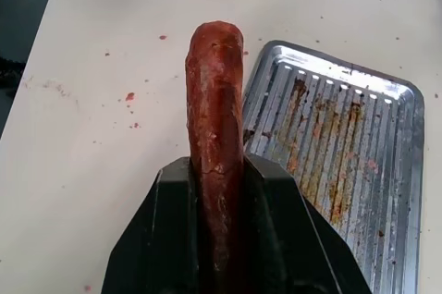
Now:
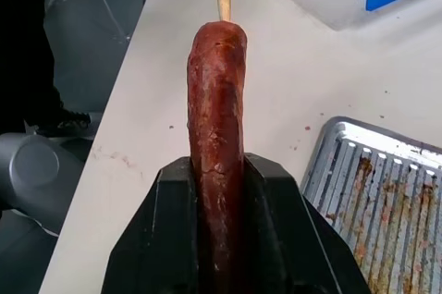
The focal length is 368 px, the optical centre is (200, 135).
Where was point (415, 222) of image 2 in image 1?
[343, 136]
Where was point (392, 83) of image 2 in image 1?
[328, 9]
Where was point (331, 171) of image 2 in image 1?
[267, 92]
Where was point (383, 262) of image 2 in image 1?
[313, 172]
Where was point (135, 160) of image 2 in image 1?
[70, 88]
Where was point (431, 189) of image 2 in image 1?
[358, 106]
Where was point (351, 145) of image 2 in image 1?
[287, 68]
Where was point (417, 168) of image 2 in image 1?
[347, 88]
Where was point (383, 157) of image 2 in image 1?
[316, 78]
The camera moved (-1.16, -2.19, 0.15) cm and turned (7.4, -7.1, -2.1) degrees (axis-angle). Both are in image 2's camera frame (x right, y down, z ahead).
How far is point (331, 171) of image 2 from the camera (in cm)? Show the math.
Same point in image 1: (267, 92)
Lens distortion: small
With the camera's turn undone = (267, 92) rotated by (-7.4, 7.1, 2.1) degrees = (316, 143)
Parallax in y = 143 − 171 = -28 px
Pixels from centre = 143 − 135 = 8 px
Depth = (focal length × move down − pixels from centre × move ahead) / parallax = (368 × (-2.19) − 8 × 0.15) / (-28) = (-805.92 − 1.2) / (-28) = -807.12 / (-28) = 28.8 cm
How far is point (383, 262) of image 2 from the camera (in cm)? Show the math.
Same point in image 1: (313, 172)
Lens distortion: small
With the camera's turn undone = (313, 172) rotated by (-7.4, 7.1, 2.1) degrees = (366, 229)
Parallax in y = 229 − 262 = -33 px
Pixels from centre = 229 − 135 = 94 px
Depth = (focal length × move down − pixels from centre × move ahead) / parallax = (368 × (-2.19) − 94 × 0.15) / (-33) = (-805.92 − 14.1) / (-33) = -820.02 / (-33) = 24.8 cm
